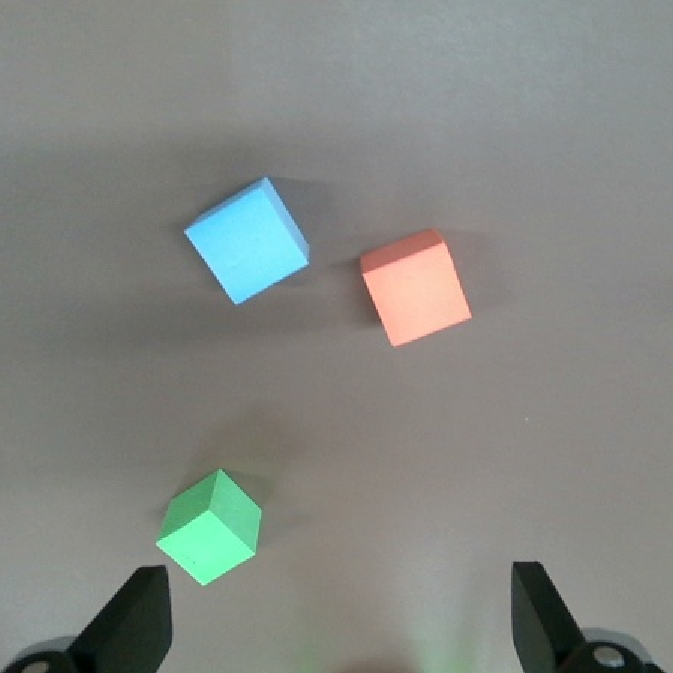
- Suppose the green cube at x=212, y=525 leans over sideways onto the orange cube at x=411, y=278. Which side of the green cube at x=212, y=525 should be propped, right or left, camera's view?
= right
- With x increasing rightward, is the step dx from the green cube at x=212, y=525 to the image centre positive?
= yes
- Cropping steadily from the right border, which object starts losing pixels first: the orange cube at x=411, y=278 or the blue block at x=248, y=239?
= the orange cube
